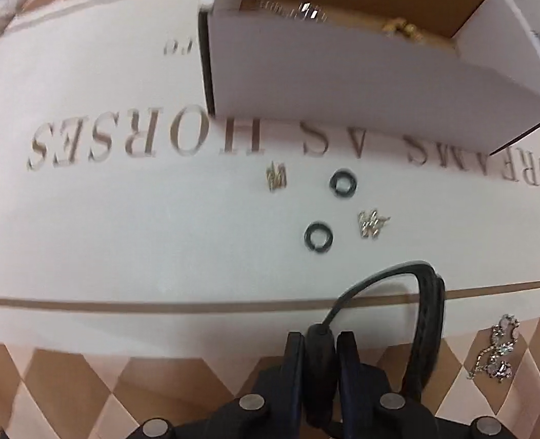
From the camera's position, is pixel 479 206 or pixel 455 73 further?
pixel 479 206

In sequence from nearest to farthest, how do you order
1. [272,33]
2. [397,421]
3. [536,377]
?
[397,421]
[272,33]
[536,377]

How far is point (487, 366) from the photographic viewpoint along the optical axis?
0.447 ft

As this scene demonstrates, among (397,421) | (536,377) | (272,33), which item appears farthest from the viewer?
(536,377)

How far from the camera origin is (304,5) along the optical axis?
0.625 ft

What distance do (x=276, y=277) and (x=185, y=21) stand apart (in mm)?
180

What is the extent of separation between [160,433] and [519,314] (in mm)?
205

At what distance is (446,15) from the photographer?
7.16 inches

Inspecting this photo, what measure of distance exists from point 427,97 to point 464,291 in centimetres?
10.7

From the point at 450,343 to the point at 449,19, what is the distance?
24.0cm

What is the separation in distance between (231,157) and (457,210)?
0.130 metres

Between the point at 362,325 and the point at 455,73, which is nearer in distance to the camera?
the point at 455,73

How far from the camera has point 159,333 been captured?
0.131m

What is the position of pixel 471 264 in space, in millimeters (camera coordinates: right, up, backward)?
(115, -24, -152)

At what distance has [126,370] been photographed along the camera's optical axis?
0.409 feet

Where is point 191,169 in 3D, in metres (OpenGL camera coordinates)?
(-0.040, 0.025, -0.153)

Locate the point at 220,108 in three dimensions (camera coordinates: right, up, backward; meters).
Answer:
(-0.027, 0.057, -0.153)

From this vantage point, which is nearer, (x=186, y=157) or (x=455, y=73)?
(x=455, y=73)

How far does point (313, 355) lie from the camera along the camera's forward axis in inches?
4.08

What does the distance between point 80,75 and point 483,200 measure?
0.272 metres

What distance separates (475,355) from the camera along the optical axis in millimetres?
138

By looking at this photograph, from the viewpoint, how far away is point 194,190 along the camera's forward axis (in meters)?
0.150

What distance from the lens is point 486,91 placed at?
0.377 feet
